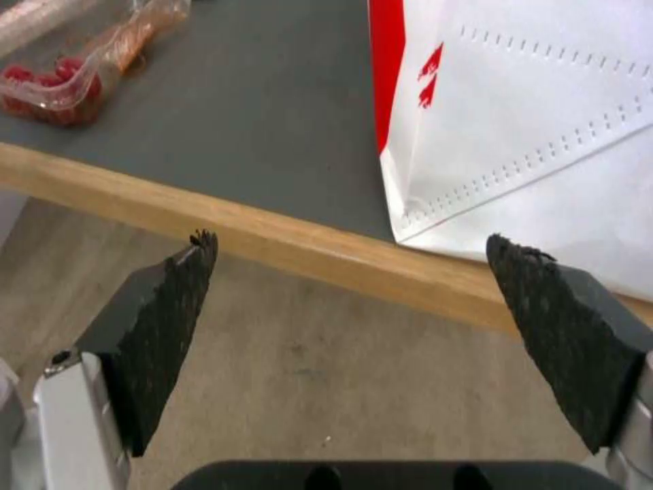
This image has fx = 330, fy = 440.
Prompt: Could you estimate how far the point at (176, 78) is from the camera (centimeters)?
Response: The camera is 32.2 cm from the point at (176, 78).

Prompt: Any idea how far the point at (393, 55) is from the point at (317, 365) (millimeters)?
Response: Best guess: 849 mm.

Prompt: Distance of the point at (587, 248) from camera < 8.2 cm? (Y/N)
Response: N

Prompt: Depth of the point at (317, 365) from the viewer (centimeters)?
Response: Estimated at 96.2 cm.

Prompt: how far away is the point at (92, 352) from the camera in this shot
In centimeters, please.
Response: About 7.0 cm from the camera.

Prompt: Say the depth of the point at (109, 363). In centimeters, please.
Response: It's roughly 6.9 cm from the lens.

